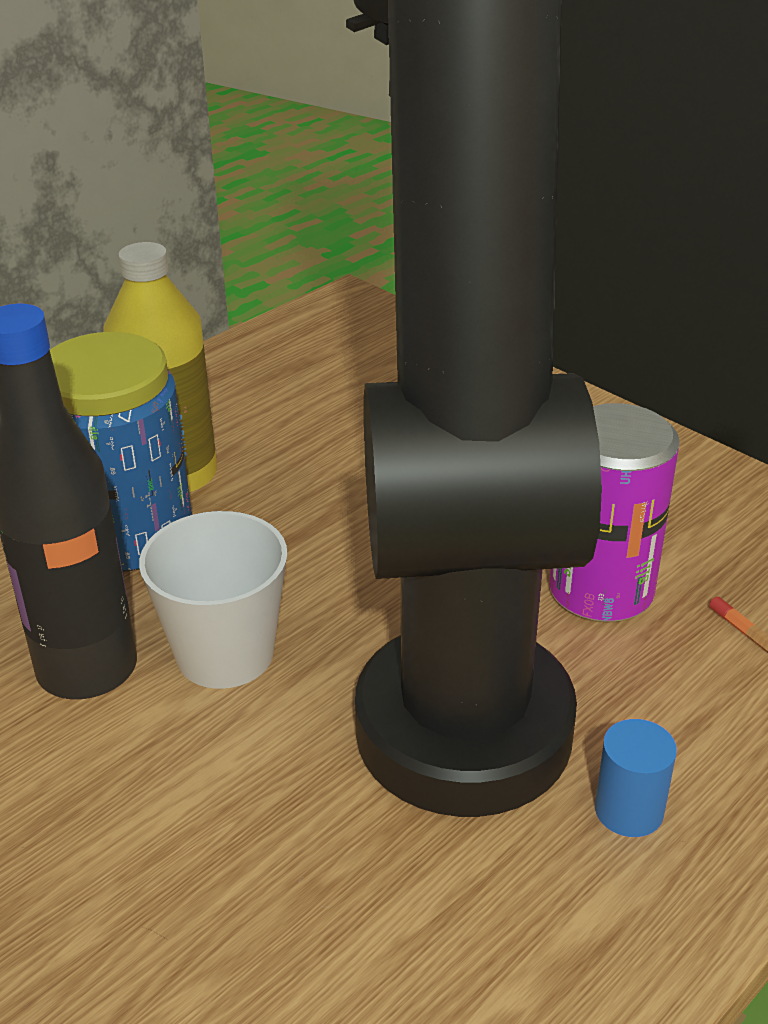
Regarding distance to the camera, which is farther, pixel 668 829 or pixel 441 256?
pixel 668 829

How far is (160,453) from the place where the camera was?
0.766m

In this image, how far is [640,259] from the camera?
50.33 inches

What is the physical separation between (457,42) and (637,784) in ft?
1.166

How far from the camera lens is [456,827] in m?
0.645

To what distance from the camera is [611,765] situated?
0.618 m

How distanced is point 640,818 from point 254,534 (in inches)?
10.61

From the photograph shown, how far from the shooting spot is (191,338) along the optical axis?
81.6cm

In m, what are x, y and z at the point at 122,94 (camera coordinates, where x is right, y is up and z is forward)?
(-0.236, 0.377, 1.128)

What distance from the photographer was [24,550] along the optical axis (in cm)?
65.4

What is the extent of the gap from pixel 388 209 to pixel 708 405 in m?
1.812

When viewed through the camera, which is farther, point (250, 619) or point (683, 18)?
point (683, 18)

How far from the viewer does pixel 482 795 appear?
63.5 centimetres

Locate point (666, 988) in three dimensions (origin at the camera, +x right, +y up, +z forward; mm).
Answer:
(129, -218, 571)

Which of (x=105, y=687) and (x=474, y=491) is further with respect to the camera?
(x=105, y=687)

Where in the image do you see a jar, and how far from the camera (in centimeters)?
(128, 430), 74.1 centimeters

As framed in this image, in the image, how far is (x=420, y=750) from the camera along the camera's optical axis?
64.0 centimetres

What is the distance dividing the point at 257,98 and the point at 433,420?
3.277 metres

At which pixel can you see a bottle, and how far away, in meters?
(57, 524), 0.643 meters
